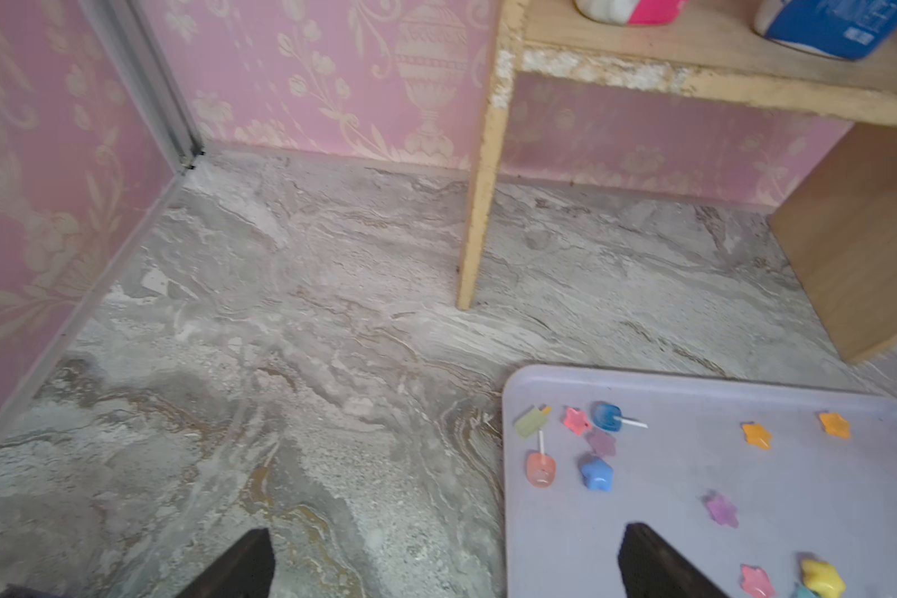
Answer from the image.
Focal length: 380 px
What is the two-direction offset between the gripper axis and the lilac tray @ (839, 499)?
right by 301 millimetres; down by 153 millimetres
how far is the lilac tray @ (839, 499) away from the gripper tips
366 millimetres
